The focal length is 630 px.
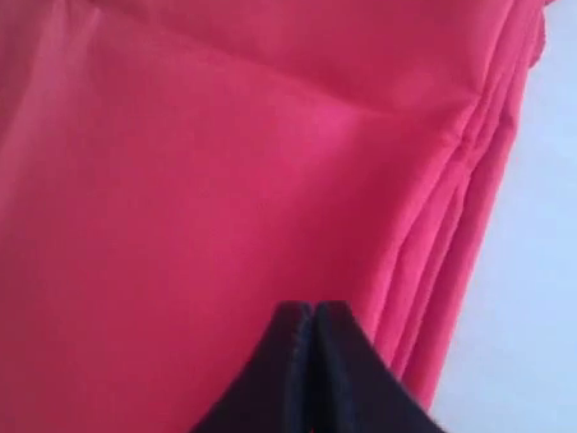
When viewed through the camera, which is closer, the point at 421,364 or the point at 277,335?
the point at 277,335

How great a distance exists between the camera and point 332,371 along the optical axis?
9.2 centimetres

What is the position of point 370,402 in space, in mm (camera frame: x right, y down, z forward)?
(11, 24, 83)

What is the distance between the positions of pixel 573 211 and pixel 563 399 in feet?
0.27

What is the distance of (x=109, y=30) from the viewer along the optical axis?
30.1 centimetres

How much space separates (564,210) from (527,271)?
0.105 ft

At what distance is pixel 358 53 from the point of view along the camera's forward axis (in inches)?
10.89

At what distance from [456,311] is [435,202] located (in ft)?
0.16

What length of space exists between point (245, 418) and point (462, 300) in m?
0.22

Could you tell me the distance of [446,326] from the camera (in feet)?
0.90

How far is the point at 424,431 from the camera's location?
77 millimetres

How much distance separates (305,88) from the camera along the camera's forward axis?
284mm

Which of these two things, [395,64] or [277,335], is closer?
[277,335]

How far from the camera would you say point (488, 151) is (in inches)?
10.76

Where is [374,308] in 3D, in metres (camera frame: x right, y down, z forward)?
(0.036, 0.038, 0.263)

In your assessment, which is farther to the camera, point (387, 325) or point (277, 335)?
point (387, 325)

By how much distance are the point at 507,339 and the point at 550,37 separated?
0.14 m

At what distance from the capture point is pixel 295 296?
0.901 feet

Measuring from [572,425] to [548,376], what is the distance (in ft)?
0.07

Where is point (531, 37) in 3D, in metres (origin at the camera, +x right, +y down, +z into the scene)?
(0.106, -0.078, 0.267)

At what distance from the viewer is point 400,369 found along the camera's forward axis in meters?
0.27
